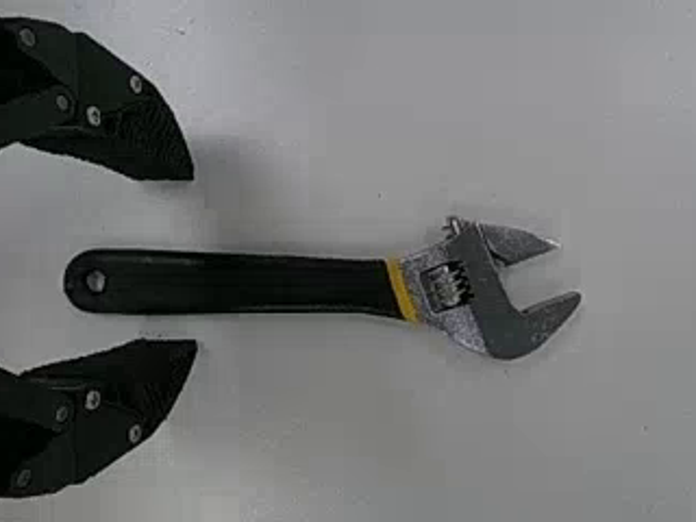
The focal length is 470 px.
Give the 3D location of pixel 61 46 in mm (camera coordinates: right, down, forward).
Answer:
(-69, -52, 114)

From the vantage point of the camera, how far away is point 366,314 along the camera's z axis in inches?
6.69

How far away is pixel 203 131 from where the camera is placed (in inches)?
6.86

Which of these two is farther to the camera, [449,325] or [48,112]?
[449,325]

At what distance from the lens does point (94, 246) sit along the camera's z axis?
18.0cm

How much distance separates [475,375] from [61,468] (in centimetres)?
12.6

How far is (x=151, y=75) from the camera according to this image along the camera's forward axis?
17.6 cm

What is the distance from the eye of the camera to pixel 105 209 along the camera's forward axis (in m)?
0.179

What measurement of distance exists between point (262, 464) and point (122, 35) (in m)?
0.169

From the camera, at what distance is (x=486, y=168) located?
6.46 inches

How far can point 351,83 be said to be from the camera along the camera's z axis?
16.8 cm

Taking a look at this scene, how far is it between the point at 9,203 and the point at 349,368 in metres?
0.146

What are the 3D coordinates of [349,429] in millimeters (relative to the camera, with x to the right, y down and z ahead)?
(0, 62, 173)

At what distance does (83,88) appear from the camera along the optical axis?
12.1cm

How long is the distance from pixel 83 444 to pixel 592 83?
0.188m

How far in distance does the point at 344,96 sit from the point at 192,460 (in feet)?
0.482

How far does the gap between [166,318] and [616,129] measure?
0.175 metres

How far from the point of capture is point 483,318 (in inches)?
6.31

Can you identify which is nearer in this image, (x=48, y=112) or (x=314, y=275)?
(x=48, y=112)

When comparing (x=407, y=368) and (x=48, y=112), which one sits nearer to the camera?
(x=48, y=112)

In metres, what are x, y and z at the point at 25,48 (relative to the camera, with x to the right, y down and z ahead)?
(-0.073, -0.048, 0.106)
